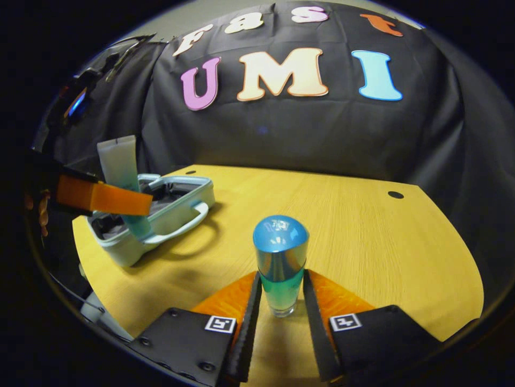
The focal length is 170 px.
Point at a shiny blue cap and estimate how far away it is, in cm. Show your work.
Pixel: (280, 234)
Edge pixels: (253, 238), (304, 227)
Span in pixels = √((304 - 253)² + (238 - 227)²) = 52 px
Actual span ≈ 3.2 cm
Distance = focal length · actual span / span in pixels = 170 · 3.2 / 52 = 10.5 cm
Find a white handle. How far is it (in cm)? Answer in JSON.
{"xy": [202, 207], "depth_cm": 34.7}
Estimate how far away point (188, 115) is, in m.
0.707
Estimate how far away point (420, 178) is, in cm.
57.1
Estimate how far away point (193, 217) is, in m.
0.355
